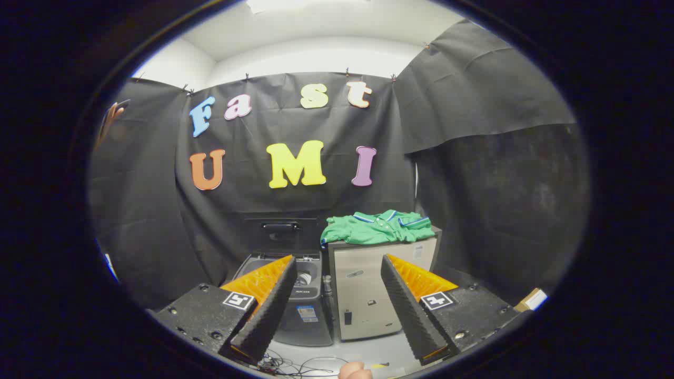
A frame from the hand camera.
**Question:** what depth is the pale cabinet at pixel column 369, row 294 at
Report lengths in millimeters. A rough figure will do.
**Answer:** 518 millimetres.

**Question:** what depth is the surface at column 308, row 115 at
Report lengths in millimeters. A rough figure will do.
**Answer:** 929 millimetres.

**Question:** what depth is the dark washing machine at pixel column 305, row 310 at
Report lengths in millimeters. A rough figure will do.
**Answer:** 489 millimetres.

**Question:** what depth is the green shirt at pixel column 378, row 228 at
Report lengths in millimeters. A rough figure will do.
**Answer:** 554 millimetres.

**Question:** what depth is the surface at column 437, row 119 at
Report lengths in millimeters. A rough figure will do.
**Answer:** 626 millimetres.

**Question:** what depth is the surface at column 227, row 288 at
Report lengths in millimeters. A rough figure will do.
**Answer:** 70 millimetres.

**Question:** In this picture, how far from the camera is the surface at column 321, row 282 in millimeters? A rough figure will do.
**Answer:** 603 millimetres.

